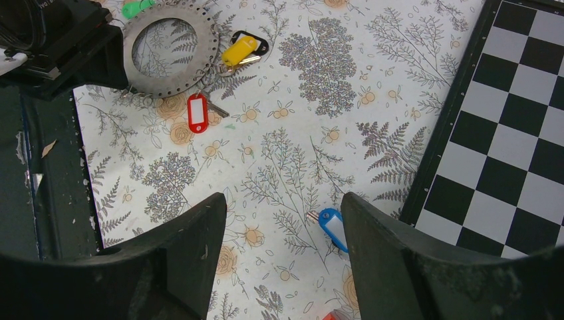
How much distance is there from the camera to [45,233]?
308mm

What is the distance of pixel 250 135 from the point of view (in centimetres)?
31.7

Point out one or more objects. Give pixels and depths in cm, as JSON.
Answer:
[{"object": "chequered board", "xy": [519, 120], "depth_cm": 27.1}, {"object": "black key", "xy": [259, 41], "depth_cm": 34.0}]

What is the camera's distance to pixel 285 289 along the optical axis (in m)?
0.270

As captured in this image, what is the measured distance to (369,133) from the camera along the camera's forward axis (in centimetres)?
30.4

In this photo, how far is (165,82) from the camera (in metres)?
0.343

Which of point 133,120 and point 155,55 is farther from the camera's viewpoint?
point 155,55

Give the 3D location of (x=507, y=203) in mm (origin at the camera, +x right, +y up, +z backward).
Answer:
(197, -36, -252)

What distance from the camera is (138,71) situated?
0.351 metres

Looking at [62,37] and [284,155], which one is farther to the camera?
[284,155]

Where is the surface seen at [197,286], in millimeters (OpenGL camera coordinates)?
(-31, -44, -102)

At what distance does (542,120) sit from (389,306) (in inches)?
11.58

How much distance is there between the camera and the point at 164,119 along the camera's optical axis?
13.13 inches

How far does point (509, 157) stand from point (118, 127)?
0.413 meters

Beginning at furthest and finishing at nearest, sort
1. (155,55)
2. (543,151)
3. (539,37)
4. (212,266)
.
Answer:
(155,55)
(539,37)
(543,151)
(212,266)

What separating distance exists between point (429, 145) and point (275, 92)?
6.71 inches

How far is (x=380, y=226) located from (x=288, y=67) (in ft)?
0.902

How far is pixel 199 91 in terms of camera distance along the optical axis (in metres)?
0.339
